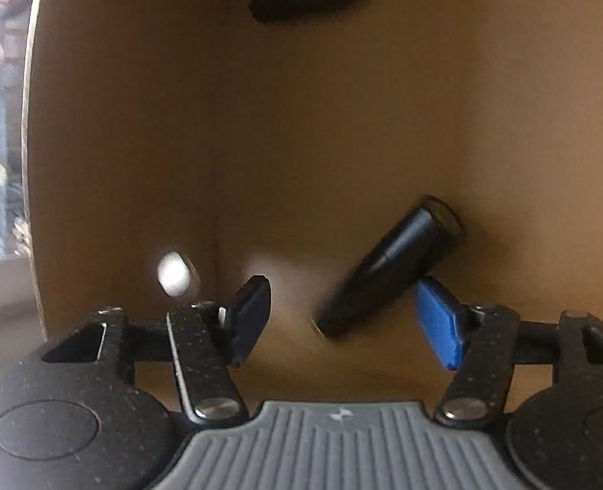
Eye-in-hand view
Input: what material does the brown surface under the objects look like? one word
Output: Cardboard
Input: need distance the box at (589, 80) to the dark tube at (392, 266)
Measure in centimetres. Just the number.
Output: 10.2
Input: Range to point (431, 104), in centimetres? Just the number.
Output: 16.0
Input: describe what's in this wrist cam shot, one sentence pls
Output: A gripper with blue-padded fingers is over a brown cardboard surface where a black cylindrical object lies between the fingers, with part of another dark object at the top edge.
Input: Figure out the depth difference between point (158, 281) and the closer box at (589, 80)
Measure in centimetres. Just the number.
Output: 9.3
Input: Check whether the distance from the camera to the dark tube at (392, 266) is below 7 centimetres.
Output: no
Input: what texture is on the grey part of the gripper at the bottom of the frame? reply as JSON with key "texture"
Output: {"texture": "ridged"}
